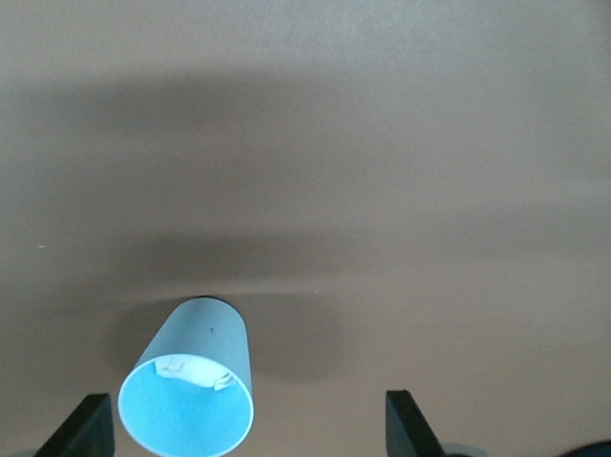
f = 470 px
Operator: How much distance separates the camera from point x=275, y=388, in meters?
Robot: 0.352 m.
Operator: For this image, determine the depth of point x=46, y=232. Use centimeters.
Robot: 30.1 cm.
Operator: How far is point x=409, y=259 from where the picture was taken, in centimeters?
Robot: 31.8 cm.
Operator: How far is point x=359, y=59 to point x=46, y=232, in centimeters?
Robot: 23.0 cm.
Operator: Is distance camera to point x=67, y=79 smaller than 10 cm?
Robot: No.
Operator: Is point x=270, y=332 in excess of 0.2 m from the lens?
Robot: Yes.
